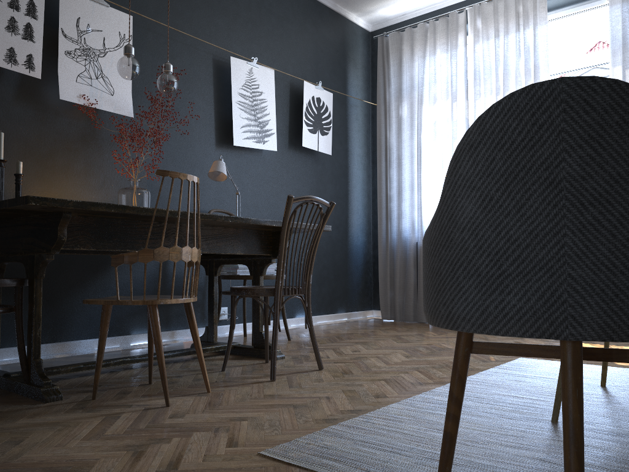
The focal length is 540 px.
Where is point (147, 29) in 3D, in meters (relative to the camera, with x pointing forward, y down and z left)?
(3.58, -1.41, 1.10)

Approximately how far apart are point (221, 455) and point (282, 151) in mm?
3407

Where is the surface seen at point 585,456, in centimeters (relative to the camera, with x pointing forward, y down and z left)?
(139, 54, -69)

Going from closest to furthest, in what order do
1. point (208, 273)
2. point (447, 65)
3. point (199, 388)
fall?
point (199, 388) → point (208, 273) → point (447, 65)

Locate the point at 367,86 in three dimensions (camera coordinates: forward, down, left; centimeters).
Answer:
(557, -162, -54)

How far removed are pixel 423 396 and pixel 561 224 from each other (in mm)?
1257

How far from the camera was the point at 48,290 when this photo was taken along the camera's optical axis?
119 inches

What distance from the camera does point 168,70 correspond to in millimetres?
2914

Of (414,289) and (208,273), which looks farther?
(414,289)

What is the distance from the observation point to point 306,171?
15.7 ft

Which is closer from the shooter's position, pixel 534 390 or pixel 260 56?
pixel 534 390

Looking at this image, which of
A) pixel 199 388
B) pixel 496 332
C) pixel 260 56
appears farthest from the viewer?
pixel 260 56

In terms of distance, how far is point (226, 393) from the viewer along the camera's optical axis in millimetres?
2138

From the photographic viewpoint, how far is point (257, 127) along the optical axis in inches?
165

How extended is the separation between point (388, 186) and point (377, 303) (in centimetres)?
118

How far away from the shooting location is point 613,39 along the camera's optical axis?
4038mm

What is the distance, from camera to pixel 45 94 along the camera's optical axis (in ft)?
10.0

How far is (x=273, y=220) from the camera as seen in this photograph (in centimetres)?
264

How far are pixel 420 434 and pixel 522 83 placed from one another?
12.1ft

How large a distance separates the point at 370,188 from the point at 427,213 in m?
0.78

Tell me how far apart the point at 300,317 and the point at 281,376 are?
2.20 m

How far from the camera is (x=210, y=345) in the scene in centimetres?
305

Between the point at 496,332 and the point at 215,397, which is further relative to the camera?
the point at 215,397
